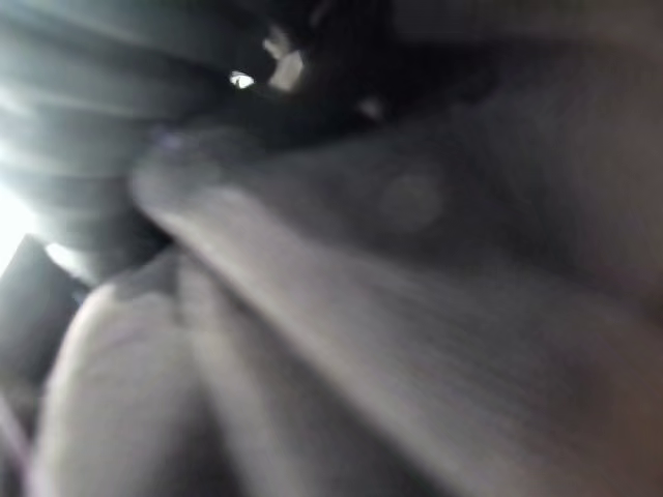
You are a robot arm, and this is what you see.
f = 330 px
1 inch: is point <535, 396> farther than that from the camera? Answer yes or no. -> Yes.
3 inches — is point <444, 341> closer than that to the camera? Answer yes or no. -> Yes.
Guess how far point <604, 42> is from the lens. -> About 2.2 inches.
